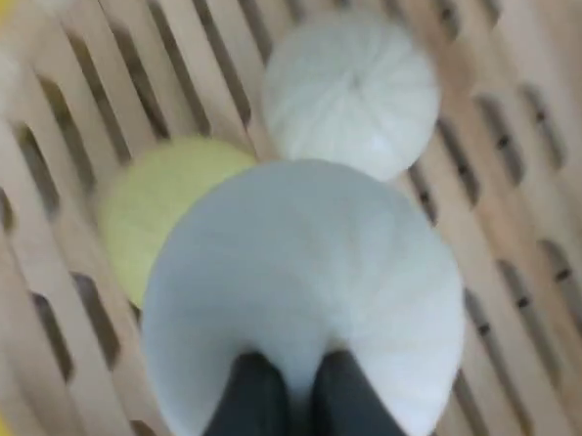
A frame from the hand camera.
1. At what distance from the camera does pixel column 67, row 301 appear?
I'd estimate 27.4 centimeters.
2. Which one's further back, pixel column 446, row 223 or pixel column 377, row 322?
Pixel column 446, row 223 is further away.
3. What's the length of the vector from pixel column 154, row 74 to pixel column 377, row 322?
It's about 18.9 centimeters.
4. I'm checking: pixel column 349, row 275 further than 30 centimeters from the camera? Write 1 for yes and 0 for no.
0
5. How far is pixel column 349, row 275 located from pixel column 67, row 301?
Around 17.7 centimeters, point to point.
